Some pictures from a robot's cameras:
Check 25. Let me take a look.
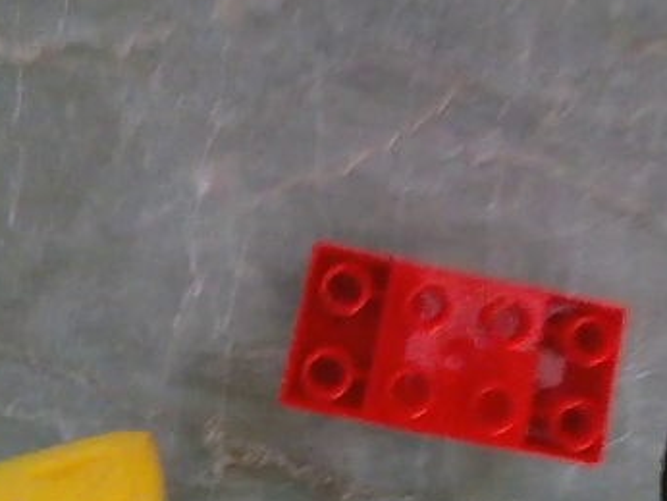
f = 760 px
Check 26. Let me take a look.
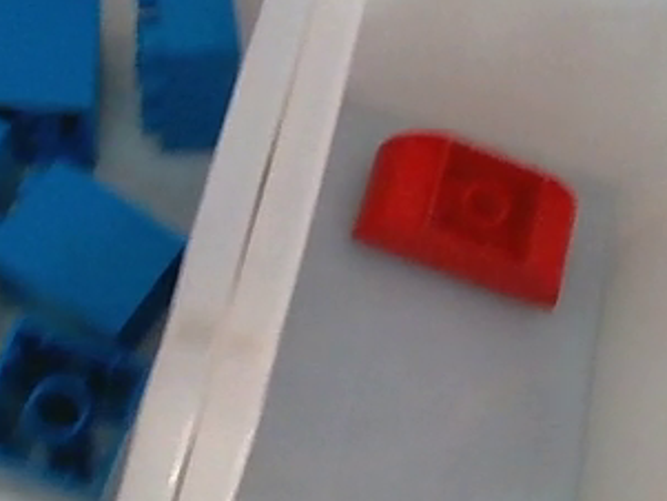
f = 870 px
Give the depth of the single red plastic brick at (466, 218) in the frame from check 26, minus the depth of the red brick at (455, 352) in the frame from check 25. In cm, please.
10

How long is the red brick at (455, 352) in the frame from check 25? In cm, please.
6

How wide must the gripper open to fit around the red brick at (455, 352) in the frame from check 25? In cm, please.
3

